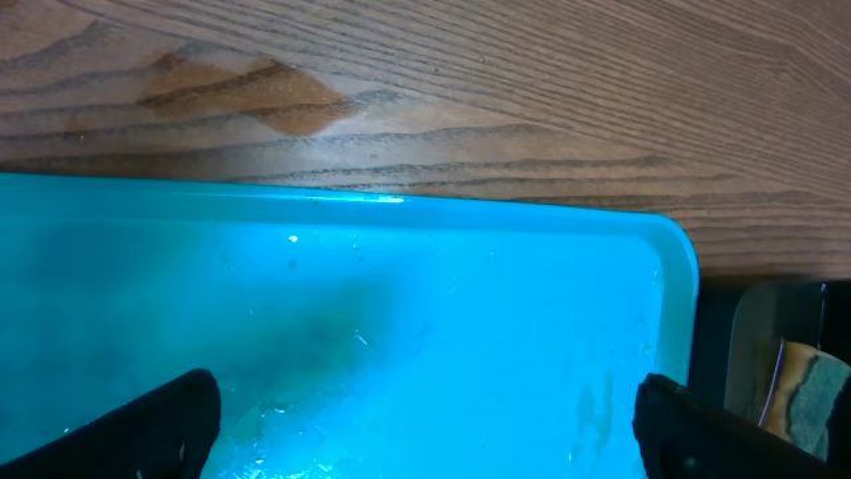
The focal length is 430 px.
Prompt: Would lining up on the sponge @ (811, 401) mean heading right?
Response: Yes

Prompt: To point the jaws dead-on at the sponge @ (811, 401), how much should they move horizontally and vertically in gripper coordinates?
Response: 11.4 inches to the right; 7.0 inches down

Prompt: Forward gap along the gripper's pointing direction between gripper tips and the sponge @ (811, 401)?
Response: 6.6 inches

